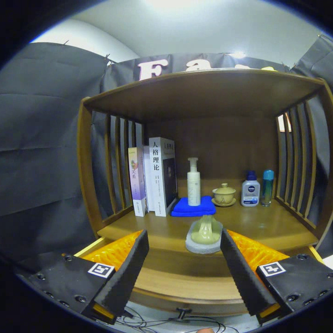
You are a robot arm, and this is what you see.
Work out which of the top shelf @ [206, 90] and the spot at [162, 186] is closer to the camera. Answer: the top shelf @ [206, 90]
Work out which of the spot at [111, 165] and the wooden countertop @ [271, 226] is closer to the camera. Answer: the wooden countertop @ [271, 226]
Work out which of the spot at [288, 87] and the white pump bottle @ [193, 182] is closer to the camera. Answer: the spot at [288, 87]
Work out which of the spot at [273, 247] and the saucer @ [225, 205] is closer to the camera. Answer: the spot at [273, 247]
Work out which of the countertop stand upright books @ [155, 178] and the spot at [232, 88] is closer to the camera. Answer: the spot at [232, 88]
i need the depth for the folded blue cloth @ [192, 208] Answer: 434 millimeters
